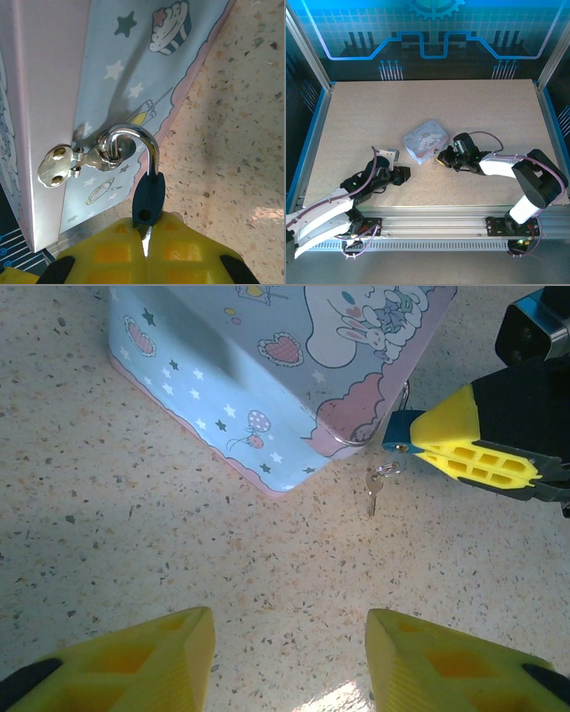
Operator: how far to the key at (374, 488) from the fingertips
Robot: 15.9 centimeters
